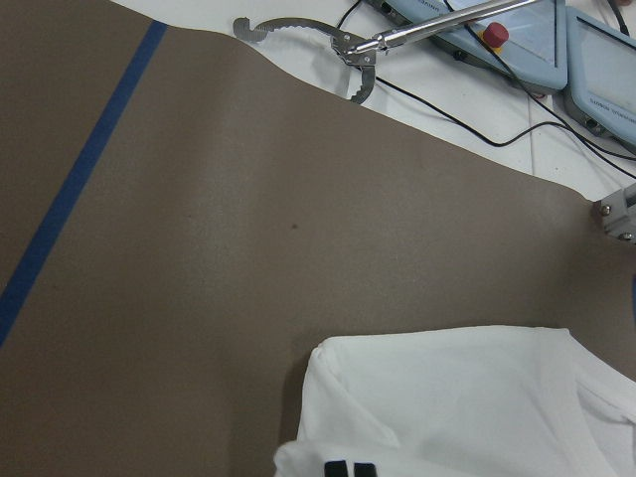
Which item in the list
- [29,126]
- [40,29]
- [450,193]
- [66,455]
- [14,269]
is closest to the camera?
[66,455]

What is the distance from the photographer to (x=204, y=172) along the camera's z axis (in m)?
0.272

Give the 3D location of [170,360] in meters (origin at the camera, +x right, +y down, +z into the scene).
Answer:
(-0.071, 0.057, 0.223)

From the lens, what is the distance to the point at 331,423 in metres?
0.213

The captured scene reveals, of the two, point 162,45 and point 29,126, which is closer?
point 29,126

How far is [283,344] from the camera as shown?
0.246 meters

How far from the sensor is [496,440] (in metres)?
0.266

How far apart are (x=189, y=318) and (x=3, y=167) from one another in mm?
121

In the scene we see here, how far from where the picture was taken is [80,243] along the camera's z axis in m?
0.231

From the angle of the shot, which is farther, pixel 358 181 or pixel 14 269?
pixel 358 181

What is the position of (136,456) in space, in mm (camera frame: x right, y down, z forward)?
(-80, 94, 202)

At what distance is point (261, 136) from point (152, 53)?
8.7 cm

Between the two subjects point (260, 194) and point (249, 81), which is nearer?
point (260, 194)

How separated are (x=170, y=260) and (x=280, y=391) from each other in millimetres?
89

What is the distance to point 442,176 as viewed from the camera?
0.339 metres

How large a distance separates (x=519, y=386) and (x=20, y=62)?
351 millimetres

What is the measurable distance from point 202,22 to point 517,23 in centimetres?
42.0

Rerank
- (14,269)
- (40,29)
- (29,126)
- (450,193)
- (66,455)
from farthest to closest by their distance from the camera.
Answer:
1. (450,193)
2. (40,29)
3. (29,126)
4. (14,269)
5. (66,455)

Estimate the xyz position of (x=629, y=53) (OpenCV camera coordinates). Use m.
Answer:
(0.478, -0.289, 0.704)

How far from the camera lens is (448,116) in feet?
1.747

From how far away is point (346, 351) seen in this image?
0.835ft

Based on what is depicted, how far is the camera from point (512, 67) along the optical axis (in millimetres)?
574

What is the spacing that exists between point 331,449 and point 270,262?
0.360ft
